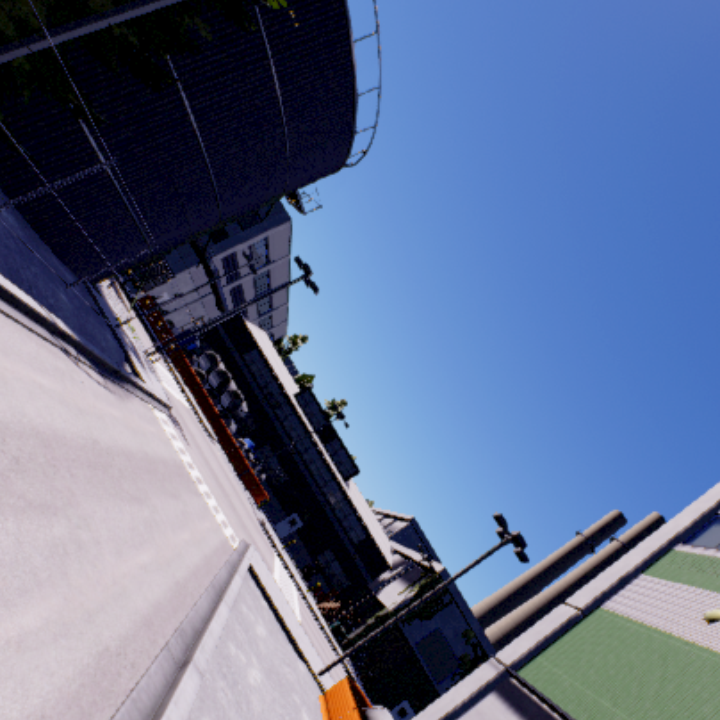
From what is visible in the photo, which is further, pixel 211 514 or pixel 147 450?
pixel 211 514

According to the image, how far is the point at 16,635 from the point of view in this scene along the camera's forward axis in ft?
17.6

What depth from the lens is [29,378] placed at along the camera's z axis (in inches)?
404

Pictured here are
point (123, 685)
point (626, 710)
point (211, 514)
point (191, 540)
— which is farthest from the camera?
point (211, 514)

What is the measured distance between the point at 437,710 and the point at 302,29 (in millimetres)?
20684

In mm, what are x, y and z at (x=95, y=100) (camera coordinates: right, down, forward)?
(-7688, -7534, 17696)

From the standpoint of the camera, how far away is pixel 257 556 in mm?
25664

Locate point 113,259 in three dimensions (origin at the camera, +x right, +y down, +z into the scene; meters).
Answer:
(-9.46, -3.81, 22.98)

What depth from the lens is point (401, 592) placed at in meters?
50.4

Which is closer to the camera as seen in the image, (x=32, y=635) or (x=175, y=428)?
(x=32, y=635)

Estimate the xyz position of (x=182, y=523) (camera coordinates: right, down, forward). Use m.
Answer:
(-4.77, 4.48, 15.61)

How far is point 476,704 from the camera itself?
44.1ft

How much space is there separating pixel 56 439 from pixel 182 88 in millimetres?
13213

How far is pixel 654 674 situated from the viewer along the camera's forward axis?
10.7m

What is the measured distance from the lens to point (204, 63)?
18529 mm

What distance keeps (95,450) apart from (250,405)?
4653 cm

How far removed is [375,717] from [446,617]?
101ft

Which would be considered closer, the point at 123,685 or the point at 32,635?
the point at 32,635

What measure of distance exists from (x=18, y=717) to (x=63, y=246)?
18807 millimetres

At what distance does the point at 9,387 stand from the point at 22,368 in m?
1.28

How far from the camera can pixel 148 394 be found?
75.7 ft

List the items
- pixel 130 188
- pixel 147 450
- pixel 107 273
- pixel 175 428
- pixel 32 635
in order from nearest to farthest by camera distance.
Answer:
pixel 32 635
pixel 147 450
pixel 130 188
pixel 107 273
pixel 175 428

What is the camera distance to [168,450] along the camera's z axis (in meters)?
20.7
